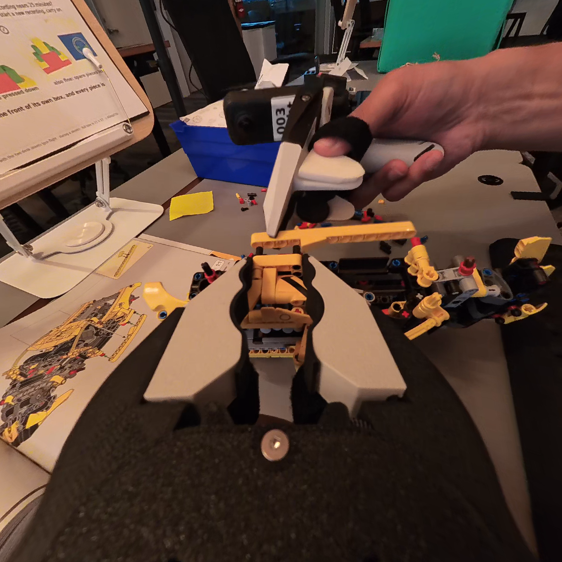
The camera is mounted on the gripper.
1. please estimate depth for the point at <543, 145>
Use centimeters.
19 centimeters
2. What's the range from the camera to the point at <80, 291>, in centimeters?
31 centimeters
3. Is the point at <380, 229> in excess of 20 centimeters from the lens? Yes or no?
no
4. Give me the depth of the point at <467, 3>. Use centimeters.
79 centimeters
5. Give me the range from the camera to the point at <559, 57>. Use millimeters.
156 millimeters
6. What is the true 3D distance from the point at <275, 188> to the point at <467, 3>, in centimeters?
126 centimeters
